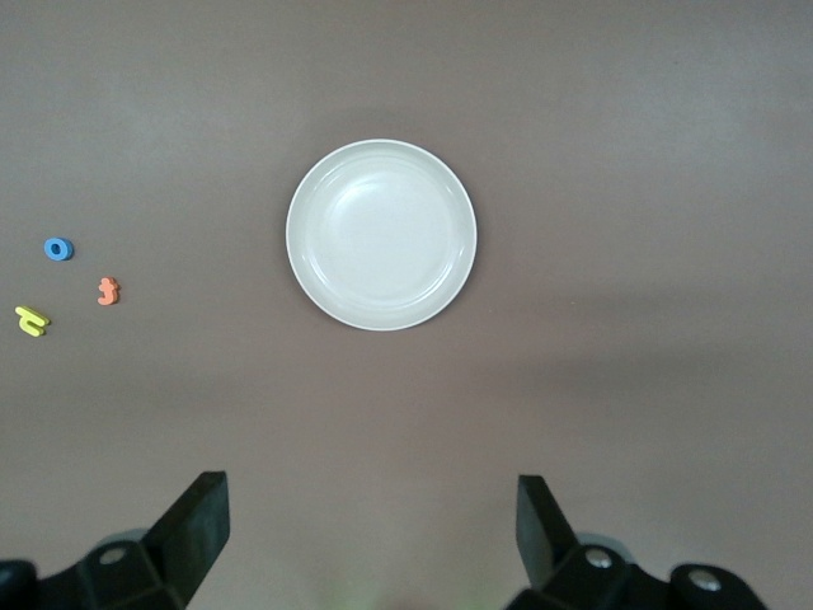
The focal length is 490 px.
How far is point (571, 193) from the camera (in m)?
0.53
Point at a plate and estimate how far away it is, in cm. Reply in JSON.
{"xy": [382, 228], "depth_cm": 52.8}
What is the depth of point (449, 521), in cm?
61.5
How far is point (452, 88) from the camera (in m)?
0.50
